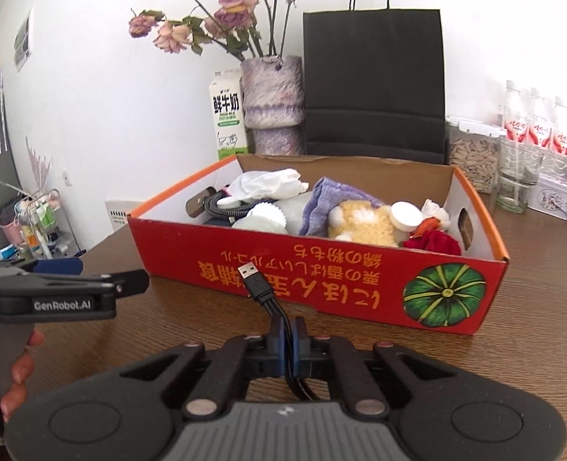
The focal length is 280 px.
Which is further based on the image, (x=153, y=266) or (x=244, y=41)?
(x=244, y=41)

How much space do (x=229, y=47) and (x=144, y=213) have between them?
1.331ft

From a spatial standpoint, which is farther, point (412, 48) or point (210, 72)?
point (210, 72)

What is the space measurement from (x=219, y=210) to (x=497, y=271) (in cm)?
27.0

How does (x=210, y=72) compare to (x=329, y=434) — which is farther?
(x=210, y=72)

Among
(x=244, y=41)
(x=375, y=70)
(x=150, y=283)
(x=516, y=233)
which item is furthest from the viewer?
(x=244, y=41)

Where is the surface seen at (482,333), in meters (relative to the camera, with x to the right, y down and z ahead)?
(0.158, 0.078, 0.176)

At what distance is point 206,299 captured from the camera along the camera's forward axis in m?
0.246

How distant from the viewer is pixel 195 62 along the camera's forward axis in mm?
657

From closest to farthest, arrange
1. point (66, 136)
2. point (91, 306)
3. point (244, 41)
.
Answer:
point (91, 306), point (244, 41), point (66, 136)

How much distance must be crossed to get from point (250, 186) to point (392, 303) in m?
0.191

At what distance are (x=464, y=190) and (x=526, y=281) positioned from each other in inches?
4.83

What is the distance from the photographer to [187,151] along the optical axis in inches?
31.70

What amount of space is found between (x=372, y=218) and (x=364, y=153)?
29.7 centimetres

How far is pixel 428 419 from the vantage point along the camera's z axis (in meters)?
0.044

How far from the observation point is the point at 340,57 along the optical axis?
1.436 ft

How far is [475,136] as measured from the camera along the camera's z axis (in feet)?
1.291

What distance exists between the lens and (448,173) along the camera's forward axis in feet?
1.079

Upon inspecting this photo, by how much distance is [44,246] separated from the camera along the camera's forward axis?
48.20 inches

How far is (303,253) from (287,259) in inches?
0.54

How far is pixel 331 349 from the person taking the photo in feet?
0.289

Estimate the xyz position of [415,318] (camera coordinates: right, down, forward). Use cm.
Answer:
(9.6, 6.3, 18.6)

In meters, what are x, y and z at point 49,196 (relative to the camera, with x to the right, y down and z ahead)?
(-1.363, -0.238, 1.258)
